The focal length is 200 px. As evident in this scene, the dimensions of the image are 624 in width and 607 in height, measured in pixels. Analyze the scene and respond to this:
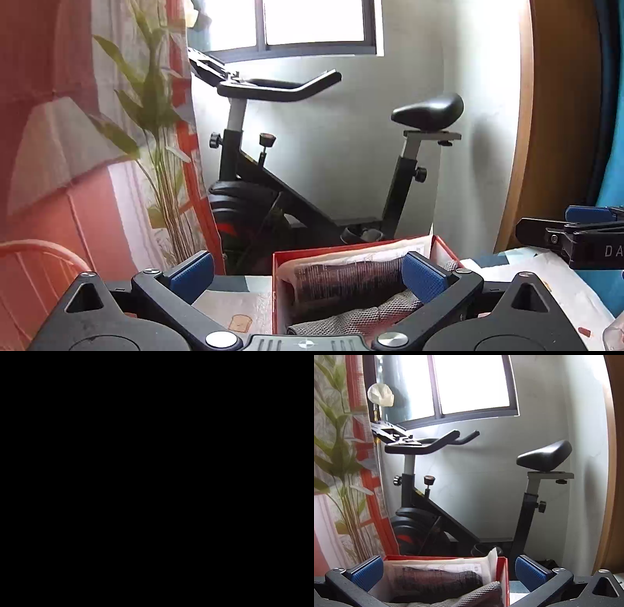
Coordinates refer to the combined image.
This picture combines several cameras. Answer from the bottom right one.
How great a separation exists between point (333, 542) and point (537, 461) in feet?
2.68

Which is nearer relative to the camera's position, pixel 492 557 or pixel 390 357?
pixel 492 557

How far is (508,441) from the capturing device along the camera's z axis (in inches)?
42.63

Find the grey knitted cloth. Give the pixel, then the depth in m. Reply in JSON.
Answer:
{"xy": [459, 601], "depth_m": 0.319}

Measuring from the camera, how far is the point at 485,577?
15.29 inches

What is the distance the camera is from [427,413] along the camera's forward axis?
131.8cm

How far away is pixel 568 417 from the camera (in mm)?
936

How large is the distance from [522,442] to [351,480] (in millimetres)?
852

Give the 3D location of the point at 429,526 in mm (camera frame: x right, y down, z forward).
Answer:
(-191, 222, 958)

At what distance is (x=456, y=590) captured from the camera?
15.40 inches

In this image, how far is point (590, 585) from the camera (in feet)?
0.21

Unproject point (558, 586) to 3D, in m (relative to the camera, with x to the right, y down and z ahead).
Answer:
(0.038, 0.042, 0.070)

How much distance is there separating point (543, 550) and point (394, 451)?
3.365 ft

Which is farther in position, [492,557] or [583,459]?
[583,459]

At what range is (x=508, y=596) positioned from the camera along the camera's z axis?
308 millimetres

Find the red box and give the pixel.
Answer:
(503, 580)

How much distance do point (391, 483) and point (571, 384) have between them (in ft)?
3.92

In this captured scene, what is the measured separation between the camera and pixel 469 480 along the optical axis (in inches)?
46.65

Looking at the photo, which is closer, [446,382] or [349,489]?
[349,489]
